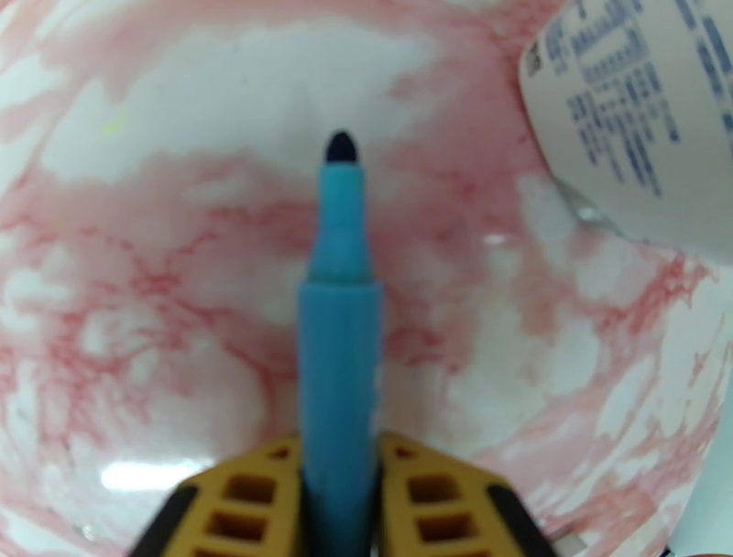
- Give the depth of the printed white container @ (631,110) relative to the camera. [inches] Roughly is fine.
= 2
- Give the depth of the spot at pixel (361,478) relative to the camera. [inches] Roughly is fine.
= 2
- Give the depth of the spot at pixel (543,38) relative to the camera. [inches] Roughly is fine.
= 3
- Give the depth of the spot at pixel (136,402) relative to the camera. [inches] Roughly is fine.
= 3
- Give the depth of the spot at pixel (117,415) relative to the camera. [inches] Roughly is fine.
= 3
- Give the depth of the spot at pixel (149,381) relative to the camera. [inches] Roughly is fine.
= 3
